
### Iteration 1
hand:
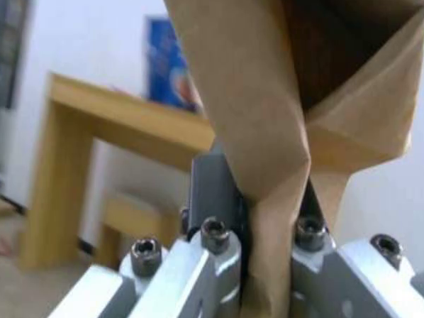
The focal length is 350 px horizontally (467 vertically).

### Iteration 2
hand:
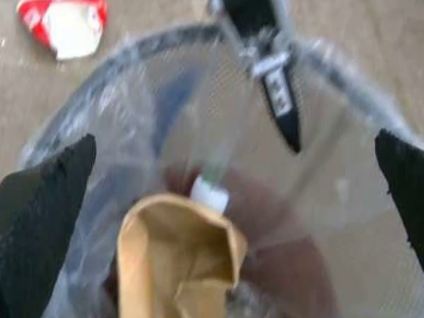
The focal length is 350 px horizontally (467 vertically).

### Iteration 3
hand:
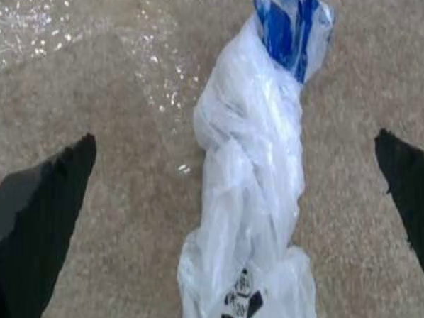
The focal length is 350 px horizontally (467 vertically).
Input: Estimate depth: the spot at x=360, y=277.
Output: 0.7 feet
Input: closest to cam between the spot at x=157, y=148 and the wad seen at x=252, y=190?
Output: The wad seen at x=252, y=190
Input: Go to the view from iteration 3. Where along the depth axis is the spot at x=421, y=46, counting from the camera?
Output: 0.9 feet
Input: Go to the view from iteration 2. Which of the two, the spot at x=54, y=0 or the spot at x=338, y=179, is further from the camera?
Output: The spot at x=54, y=0
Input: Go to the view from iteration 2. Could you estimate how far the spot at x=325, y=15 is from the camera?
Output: 3.3 feet
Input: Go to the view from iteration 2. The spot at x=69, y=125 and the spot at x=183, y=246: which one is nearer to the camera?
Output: The spot at x=69, y=125
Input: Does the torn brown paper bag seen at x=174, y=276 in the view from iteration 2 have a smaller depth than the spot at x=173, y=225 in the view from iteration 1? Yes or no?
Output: Yes
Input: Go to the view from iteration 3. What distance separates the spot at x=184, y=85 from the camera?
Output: 0.7 feet
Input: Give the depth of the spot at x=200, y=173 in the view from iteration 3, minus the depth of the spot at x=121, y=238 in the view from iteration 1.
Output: -5.3 feet
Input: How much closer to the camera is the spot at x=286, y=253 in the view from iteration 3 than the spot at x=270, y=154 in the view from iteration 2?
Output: 0.4 feet
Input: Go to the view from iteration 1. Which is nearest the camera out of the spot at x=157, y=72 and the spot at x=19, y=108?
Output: The spot at x=157, y=72
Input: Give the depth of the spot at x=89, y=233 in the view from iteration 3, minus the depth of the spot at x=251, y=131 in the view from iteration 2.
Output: -0.3 feet
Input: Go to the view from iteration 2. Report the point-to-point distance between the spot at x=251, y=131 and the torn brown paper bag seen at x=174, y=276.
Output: 0.3 feet
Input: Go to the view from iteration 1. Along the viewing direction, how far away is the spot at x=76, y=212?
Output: 6.3 feet
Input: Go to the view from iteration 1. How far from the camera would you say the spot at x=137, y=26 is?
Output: 6.8 feet
